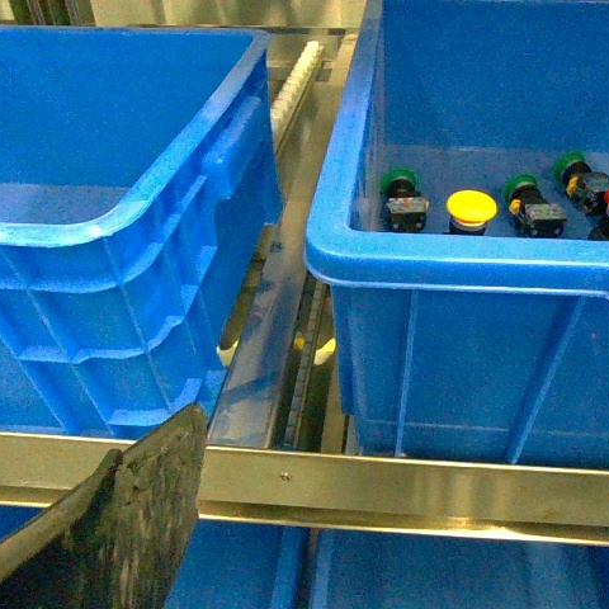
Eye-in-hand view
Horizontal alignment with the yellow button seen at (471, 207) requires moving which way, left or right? My answer: right.
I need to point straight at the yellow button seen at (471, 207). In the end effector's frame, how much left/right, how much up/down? Move 8cm to the right and 7cm down.
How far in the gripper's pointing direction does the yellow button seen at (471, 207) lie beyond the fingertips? Looks like 34cm.
